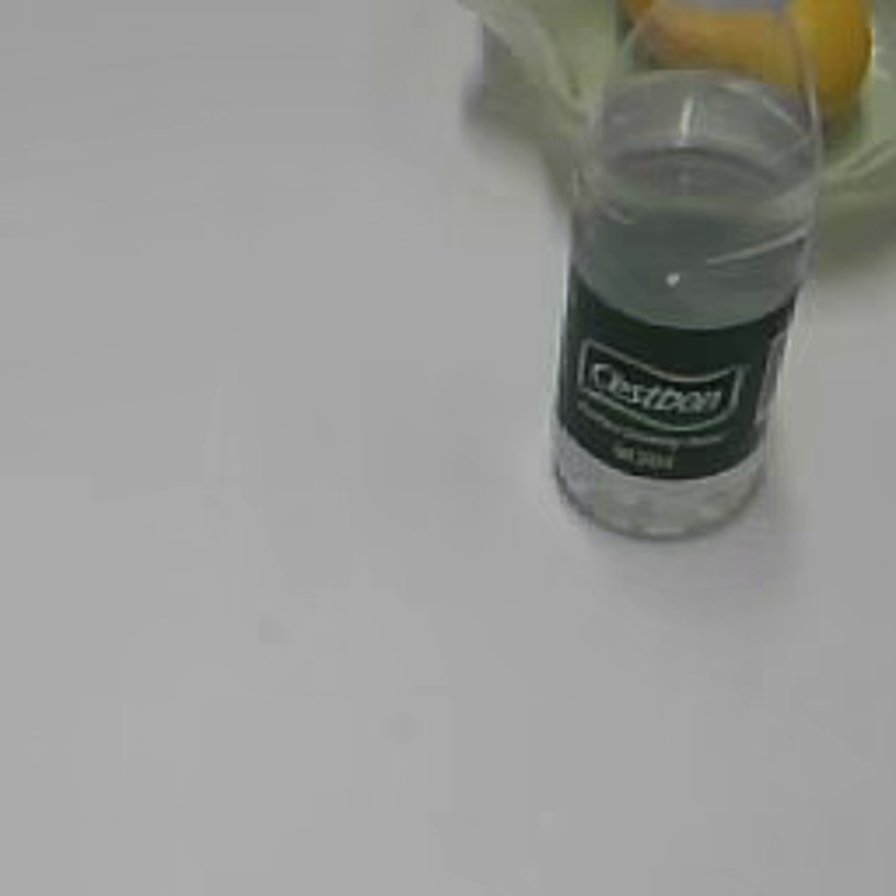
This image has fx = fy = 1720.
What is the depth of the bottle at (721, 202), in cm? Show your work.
Physical size ≈ 5.5 cm
Edges: (579, 187), (813, 213)
Size in pixels = sqrt((813 - 579)^2 + (213 - 187)^2) = 235 px
Distance = focal length * physical size / size in pixels = 1720 * 5.5 / 235 = 40.3 cm
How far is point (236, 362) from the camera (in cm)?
52.0
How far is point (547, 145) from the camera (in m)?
0.600
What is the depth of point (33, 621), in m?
0.451
